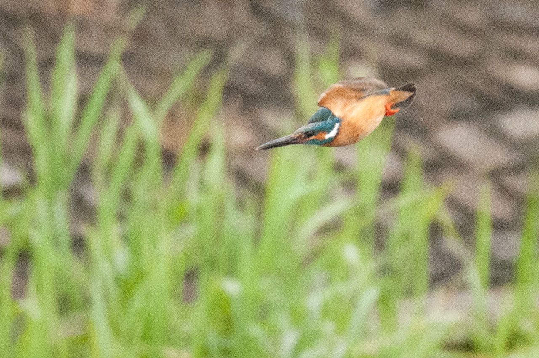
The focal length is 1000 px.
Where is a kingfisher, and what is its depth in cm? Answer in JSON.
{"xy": [349, 113], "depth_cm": 92.8}
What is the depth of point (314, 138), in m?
0.951
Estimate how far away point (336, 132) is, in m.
0.931
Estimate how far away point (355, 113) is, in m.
0.921
